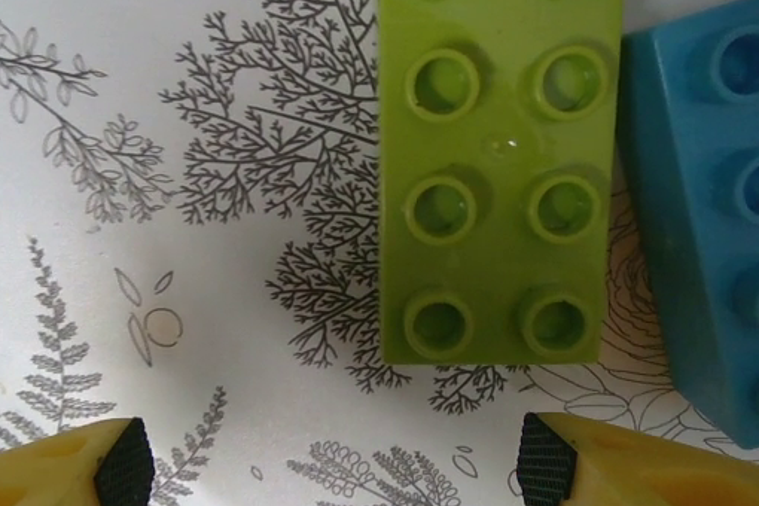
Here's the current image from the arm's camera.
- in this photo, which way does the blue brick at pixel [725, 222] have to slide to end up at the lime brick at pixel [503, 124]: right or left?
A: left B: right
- A
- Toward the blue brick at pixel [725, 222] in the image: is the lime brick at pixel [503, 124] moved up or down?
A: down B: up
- A
